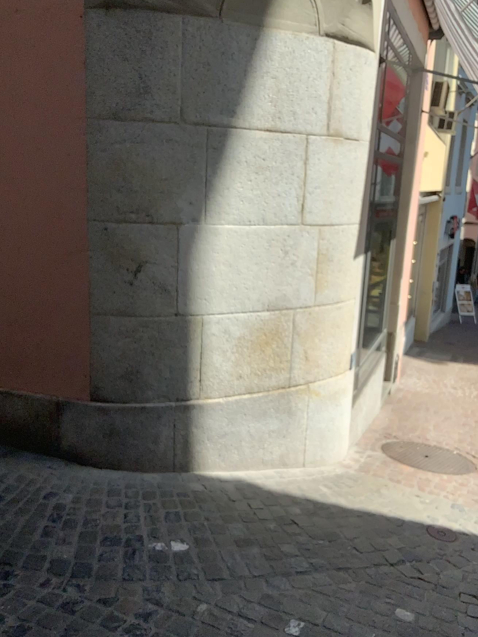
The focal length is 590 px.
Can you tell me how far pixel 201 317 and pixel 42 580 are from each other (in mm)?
1502

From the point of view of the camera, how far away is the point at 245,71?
309 centimetres

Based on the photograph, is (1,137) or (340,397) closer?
(1,137)

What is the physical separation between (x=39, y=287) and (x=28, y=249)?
0.71ft

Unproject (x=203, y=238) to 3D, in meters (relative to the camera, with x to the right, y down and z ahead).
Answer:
(-0.19, -0.44, 3.21)

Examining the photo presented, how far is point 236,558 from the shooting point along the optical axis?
2739mm

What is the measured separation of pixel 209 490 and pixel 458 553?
1.34 m

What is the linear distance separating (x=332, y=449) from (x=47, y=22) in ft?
10.1

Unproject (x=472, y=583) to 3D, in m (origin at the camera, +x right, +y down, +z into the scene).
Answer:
(1.10, 1.24, 2.79)

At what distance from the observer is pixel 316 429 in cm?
392

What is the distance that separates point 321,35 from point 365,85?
441 millimetres

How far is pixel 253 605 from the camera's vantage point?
2.45m

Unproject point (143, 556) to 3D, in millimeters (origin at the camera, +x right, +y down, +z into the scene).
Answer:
(-433, 1081, 2700)

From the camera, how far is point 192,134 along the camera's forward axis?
3058 millimetres

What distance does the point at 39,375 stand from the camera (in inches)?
134

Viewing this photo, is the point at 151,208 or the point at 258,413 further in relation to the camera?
the point at 258,413

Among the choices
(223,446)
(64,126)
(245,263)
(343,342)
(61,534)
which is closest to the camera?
(61,534)

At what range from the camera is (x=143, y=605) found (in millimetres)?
2400

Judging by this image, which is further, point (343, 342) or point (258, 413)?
point (343, 342)

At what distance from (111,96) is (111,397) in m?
1.60

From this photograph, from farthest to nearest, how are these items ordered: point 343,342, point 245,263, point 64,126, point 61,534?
point 343,342 → point 245,263 → point 64,126 → point 61,534

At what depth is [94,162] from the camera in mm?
3016

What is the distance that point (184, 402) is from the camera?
3.39m
